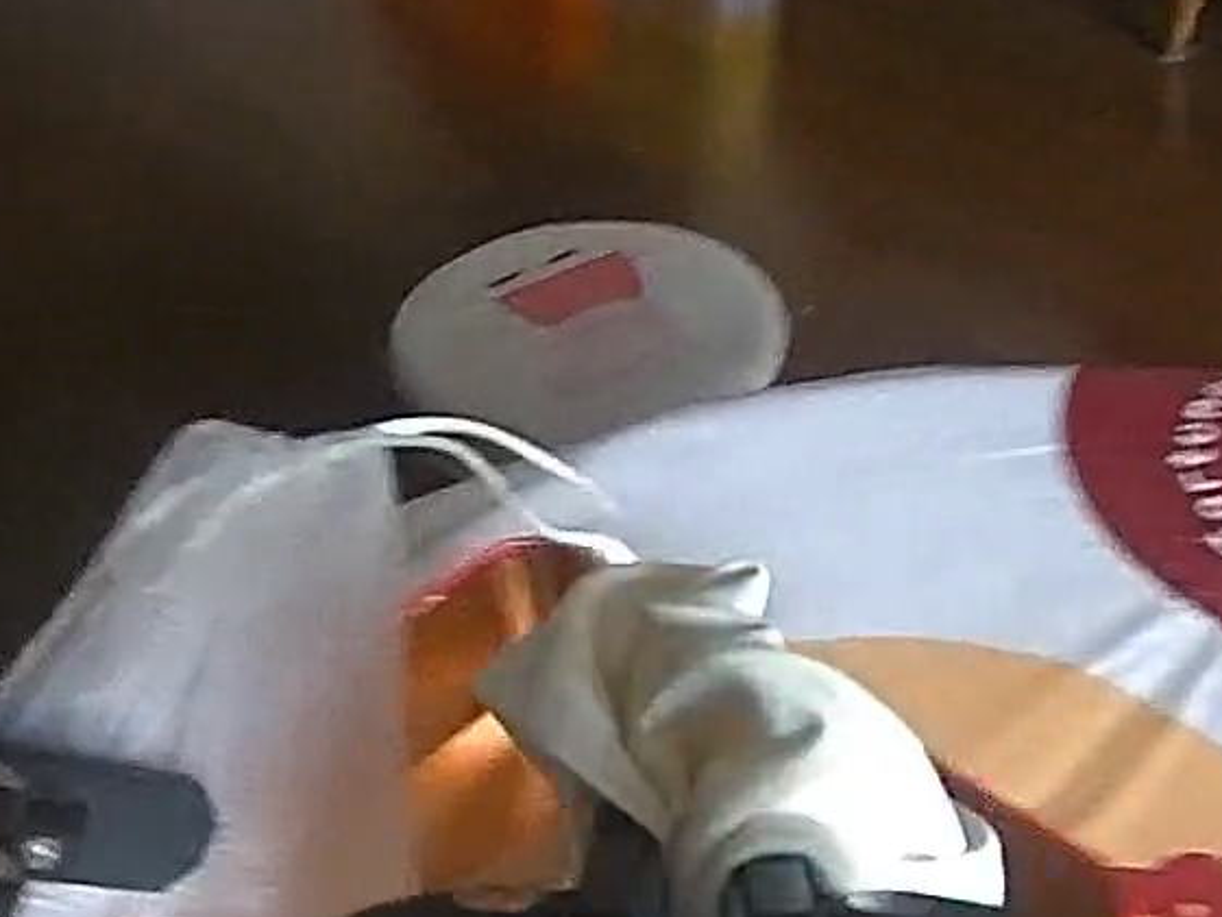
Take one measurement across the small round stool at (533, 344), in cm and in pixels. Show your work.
Real size ≈ 27.7 cm
Endpoints: (400, 385), (765, 274)
Size in pixels = √((765 - 400)² + (385 - 274)²) = 382 px
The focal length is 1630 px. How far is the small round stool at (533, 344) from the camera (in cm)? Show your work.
Distance = focal length · real size / size in pixels = 1630 · 27.7 / 382 = 118.2 cm
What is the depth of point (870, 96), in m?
1.806
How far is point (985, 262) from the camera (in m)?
1.540
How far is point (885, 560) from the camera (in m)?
0.484
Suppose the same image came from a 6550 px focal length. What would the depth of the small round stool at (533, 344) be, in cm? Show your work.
Distance = focal length · real size / size in pixels = 6550 · 27.7 / 382 = 475.0 cm
